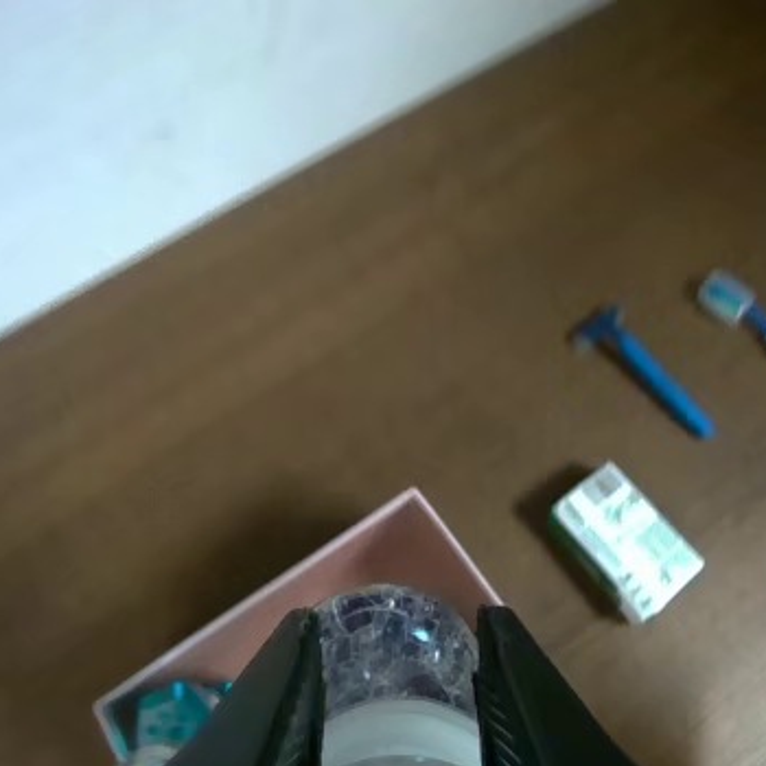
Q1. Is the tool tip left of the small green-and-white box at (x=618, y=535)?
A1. yes

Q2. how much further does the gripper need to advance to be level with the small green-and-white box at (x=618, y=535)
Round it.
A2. 11 in forward.

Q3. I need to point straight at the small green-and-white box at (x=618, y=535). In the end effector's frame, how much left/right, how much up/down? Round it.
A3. 5 in right, then 8 in down.

